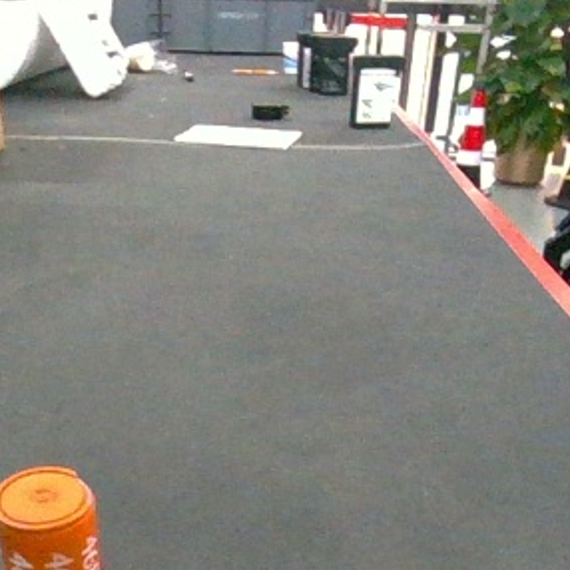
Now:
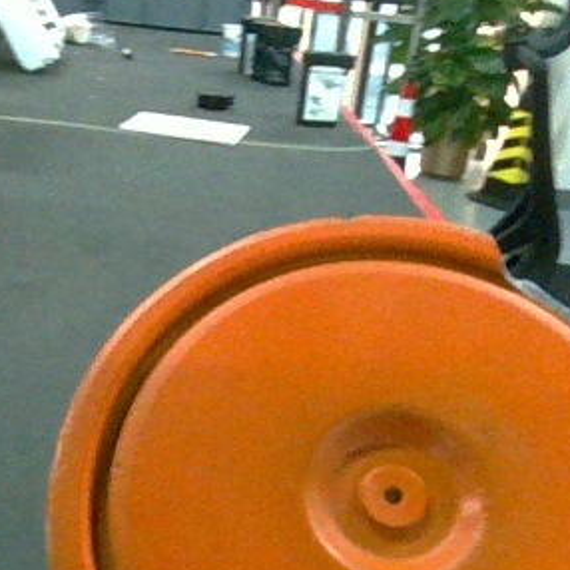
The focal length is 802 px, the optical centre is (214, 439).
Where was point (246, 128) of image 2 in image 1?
[298, 133]
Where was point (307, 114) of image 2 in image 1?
[360, 117]
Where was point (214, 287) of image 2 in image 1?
moved
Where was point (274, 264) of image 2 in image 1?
moved
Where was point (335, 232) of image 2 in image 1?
moved
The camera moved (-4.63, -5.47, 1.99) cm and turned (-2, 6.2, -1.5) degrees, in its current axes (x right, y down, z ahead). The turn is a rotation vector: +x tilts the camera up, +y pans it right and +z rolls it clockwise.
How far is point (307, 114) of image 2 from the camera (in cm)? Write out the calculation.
Match in image 1: (360, 117)
Lens distortion: small
Without the rotation = (360, 117) rotated by (2, -6.2, 1.5) degrees = (282, 92)
Parallax in x = 282 - 307 = -25 px
Pixels from centre = 282 - 214 = 68 px
Depth = (focal length · move right - pixels from centre · move ahead) / parallax = (802 · (-4.63) - 68 · 1.99) / (-25) = (-3713.26 - 135.32) / (-25) = -3848.58 / (-25) = 153.9 cm
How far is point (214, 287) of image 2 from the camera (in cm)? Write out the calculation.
Match in image 1: it moved, so can't triangulate
Depth by eye ≈ 6.6 cm
